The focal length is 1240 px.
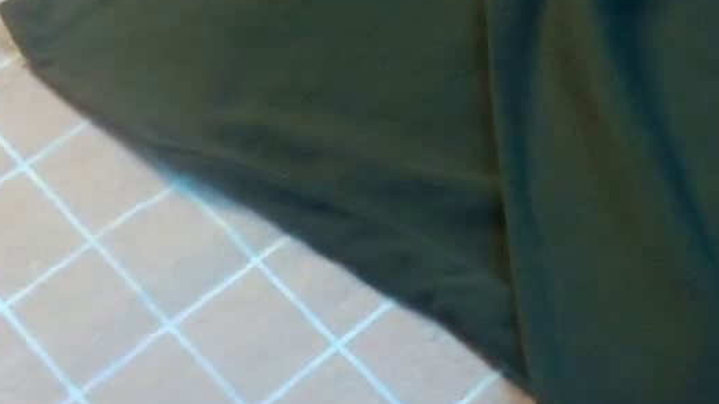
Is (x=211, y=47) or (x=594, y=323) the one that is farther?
(x=211, y=47)

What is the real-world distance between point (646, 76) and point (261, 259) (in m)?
0.170

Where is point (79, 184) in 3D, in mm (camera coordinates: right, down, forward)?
(-108, -6, 503)

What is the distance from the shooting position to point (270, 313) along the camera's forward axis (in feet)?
1.521

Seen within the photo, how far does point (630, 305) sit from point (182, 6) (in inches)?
9.11

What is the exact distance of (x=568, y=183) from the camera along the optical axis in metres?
0.469

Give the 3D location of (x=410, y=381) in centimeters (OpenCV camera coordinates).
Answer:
(1.8, 6.4, 44.3)

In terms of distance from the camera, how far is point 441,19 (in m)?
0.525

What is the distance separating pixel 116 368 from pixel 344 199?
103 millimetres

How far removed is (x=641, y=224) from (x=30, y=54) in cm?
25.9

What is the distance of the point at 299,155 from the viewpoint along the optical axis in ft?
1.617

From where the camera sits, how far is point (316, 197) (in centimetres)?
48.3

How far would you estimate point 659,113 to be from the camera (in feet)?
1.598

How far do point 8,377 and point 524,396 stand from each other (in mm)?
183

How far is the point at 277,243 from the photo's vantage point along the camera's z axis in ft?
1.575

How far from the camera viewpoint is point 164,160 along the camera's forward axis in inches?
19.90

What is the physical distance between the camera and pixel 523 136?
48.3 cm

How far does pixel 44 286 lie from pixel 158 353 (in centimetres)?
5.3

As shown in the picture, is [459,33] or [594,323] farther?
[459,33]

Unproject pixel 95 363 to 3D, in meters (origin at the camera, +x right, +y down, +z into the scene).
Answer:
(-0.093, 0.058, 0.460)
